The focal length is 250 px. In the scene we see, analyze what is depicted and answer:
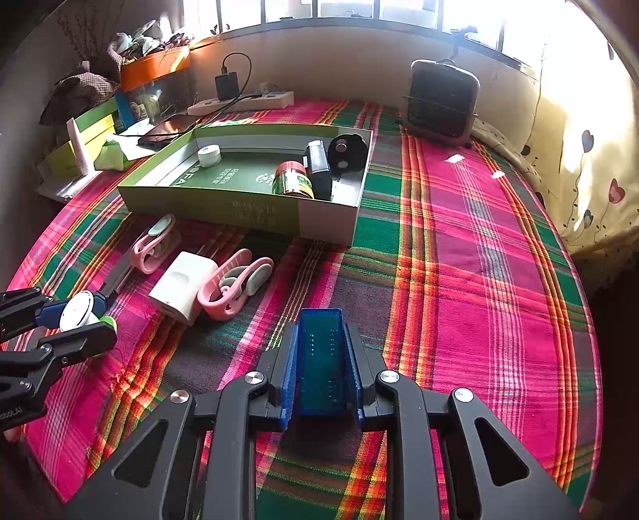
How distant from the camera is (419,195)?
0.217 metres

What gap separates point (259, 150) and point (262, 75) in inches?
16.14

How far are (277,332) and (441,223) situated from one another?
0.525ft

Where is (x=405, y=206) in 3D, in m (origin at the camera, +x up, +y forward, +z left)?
(0.055, 0.205, -0.079)

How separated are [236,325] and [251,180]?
0.155 m

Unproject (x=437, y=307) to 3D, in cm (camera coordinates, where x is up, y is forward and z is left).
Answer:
(-2.5, 14.0, -7.5)

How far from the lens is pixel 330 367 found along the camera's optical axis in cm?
10.7

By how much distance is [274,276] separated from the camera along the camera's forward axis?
0.515 ft

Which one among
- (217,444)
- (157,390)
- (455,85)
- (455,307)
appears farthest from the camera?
(455,85)

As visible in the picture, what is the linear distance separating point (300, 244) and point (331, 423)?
0.118 metres

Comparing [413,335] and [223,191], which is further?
[223,191]

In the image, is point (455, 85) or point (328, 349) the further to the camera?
point (455, 85)

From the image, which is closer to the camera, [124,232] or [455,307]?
[455,307]

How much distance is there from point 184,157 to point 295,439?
33.6 centimetres

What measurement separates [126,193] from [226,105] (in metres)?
0.362

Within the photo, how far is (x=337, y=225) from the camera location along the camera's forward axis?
160 mm

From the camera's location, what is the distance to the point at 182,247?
0.175 m

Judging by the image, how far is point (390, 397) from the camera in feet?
0.231

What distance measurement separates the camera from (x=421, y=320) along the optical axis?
13.6 cm

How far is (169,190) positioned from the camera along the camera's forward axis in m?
0.169

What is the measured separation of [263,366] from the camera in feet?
0.283

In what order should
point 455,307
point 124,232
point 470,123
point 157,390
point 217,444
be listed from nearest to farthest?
point 217,444, point 157,390, point 455,307, point 124,232, point 470,123

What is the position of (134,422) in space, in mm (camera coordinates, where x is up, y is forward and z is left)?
(-88, 90, 105)
